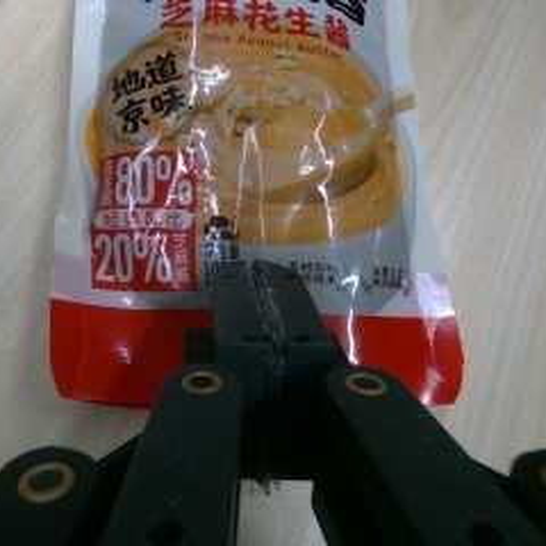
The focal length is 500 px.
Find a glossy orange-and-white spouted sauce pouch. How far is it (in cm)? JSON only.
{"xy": [244, 146], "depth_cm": 10.7}
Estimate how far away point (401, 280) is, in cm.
11.4
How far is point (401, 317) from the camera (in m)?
0.112
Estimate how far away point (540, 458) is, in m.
0.058
